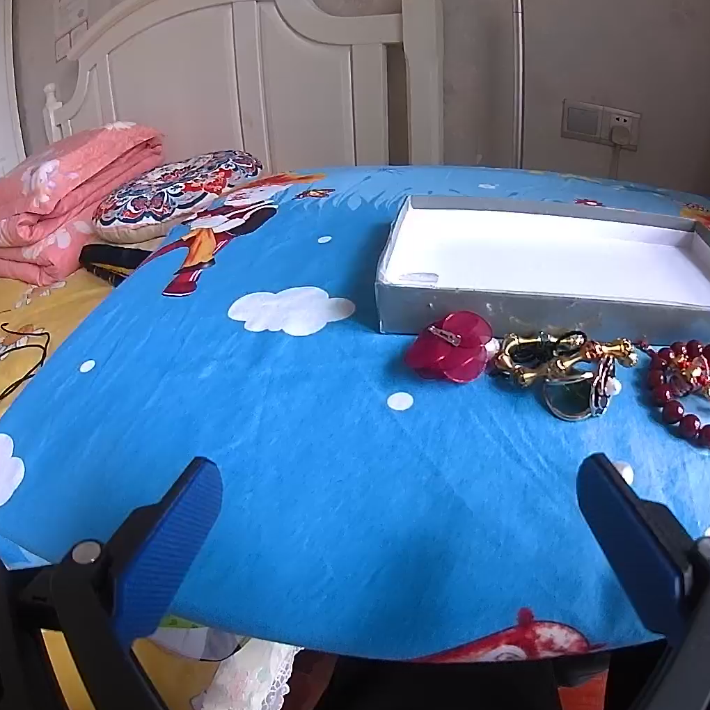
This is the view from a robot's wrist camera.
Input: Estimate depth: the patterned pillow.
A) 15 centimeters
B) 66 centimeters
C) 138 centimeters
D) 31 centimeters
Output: B
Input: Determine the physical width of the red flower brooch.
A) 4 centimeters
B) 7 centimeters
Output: A
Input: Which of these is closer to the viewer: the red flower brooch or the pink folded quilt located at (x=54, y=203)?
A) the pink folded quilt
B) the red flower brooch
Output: B
